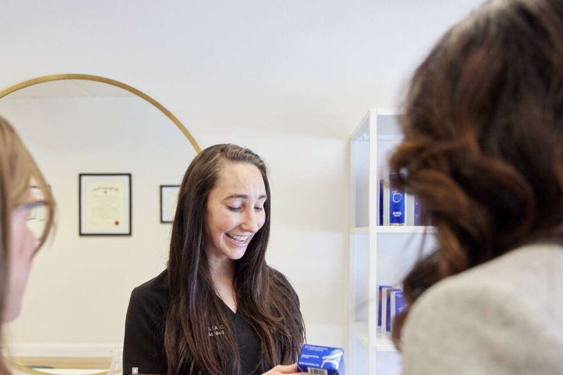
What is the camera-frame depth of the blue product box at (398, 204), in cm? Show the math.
Edge pixels: (391, 187), (391, 225)
Physical span across the view ≈ 15.0 cm
Span in pixels = 225 - 187 = 38 px
Focal length ≈ 540 px
Distance from the camera = focal length * physical span / span in pixels = 540 * 15.0 / 38 = 213.2 cm
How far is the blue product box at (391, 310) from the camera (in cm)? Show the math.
Edge pixels: (391, 286), (388, 334)
Physical span across the view ≈ 19.9 cm
Span in pixels = sqrt((391 - 388)^2 + (334 - 286)^2) = 48 px
Distance from the camera = focal length * physical span / span in pixels = 540 * 19.9 / 48 = 223.9 cm
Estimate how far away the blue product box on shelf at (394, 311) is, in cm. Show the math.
Edge pixels: (396, 288), (390, 332)
Physical span across the view ≈ 17.9 cm
Span in pixels = sqrt((396 - 390)^2 + (332 - 288)^2) = 44 px
Distance from the camera = focal length * physical span / span in pixels = 540 * 17.9 / 44 = 219.7 cm
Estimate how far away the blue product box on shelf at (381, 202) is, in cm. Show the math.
Edge pixels: (381, 179), (381, 225)
Physical span across the view ≈ 18.3 cm
Span in pixels = 225 - 179 = 46 px
Distance from the camera = focal length * physical span / span in pixels = 540 * 18.3 / 46 = 214.8 cm
